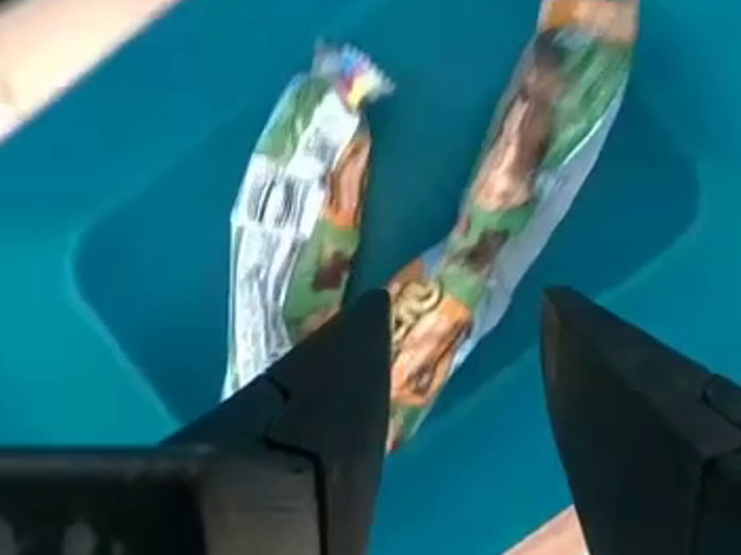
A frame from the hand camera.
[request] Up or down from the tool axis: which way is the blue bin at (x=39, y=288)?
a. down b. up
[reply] a
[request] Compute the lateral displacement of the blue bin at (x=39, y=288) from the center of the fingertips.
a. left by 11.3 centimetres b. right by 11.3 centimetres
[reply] a
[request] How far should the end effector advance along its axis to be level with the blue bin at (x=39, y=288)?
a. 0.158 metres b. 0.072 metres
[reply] b
